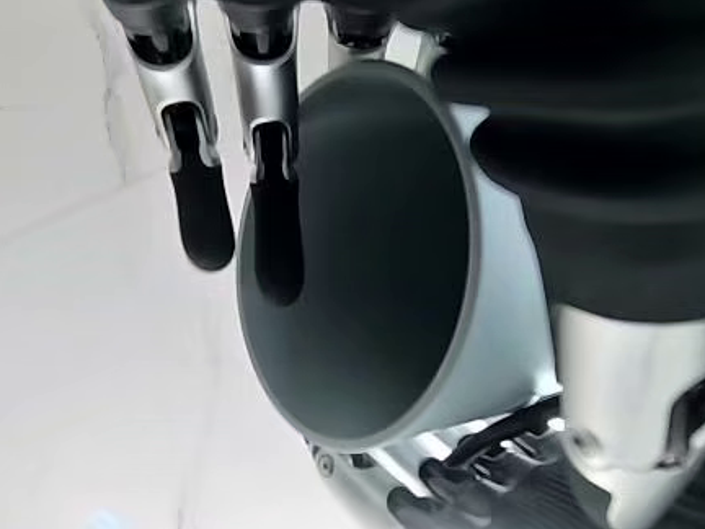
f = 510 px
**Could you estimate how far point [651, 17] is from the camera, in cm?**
about 5.3 cm

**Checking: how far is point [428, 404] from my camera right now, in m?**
about 0.116 m

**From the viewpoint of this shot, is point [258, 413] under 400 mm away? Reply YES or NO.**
NO

